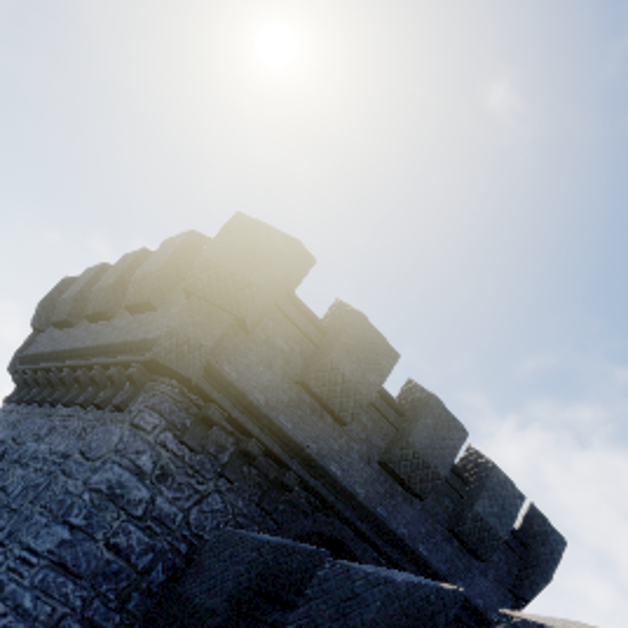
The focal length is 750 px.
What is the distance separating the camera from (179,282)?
50.9ft

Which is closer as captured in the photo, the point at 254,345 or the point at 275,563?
the point at 275,563

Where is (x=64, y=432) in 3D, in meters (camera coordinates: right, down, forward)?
(-4.85, 2.43, 15.24)

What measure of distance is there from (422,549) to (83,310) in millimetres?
10303

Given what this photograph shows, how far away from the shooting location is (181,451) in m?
13.3

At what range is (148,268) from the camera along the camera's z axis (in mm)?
15863

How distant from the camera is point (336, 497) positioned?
1459 cm

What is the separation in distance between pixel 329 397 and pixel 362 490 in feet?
7.16

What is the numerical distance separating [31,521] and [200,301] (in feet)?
15.2

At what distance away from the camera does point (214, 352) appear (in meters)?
13.3

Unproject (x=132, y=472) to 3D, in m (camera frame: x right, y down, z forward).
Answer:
(-2.99, 2.72, 12.75)

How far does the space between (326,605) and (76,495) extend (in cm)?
538

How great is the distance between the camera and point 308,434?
14.2 m

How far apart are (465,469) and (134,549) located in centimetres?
780

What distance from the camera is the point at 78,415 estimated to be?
15.4 m

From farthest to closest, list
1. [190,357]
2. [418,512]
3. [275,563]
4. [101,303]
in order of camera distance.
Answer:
[101,303]
[418,512]
[190,357]
[275,563]

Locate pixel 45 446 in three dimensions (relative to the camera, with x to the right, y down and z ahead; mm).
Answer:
(-5275, 2731, 15409)

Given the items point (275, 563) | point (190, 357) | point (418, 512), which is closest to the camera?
point (275, 563)

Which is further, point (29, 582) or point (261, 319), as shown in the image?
point (261, 319)

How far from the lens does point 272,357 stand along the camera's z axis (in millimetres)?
13904

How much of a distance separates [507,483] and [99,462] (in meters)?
8.88

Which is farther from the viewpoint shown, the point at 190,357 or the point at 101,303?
the point at 101,303

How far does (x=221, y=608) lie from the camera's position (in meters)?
10.5
